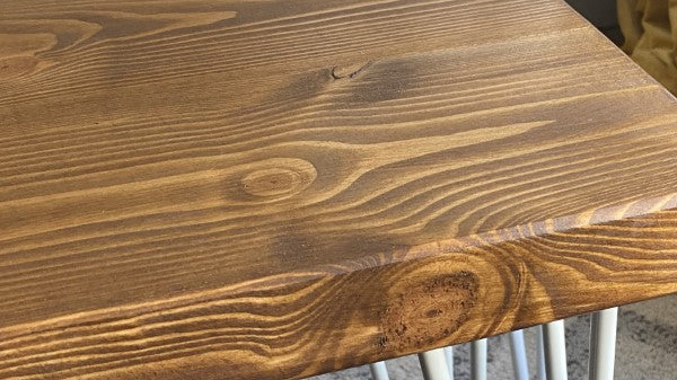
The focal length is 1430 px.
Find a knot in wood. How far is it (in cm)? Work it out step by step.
Position in the image: (430, 310)
Endpoints: (384, 338), (478, 280)
Apparent size = √((478 - 384)² + (338 - 280)²) = 110 px
Actual size ≈ 5.1 cm
Depth = focal length · actual size / apparent size = 1430 · 5.1 / 110 = 66.3 cm
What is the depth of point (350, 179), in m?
0.675
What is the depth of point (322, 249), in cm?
63.6
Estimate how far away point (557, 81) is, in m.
0.737
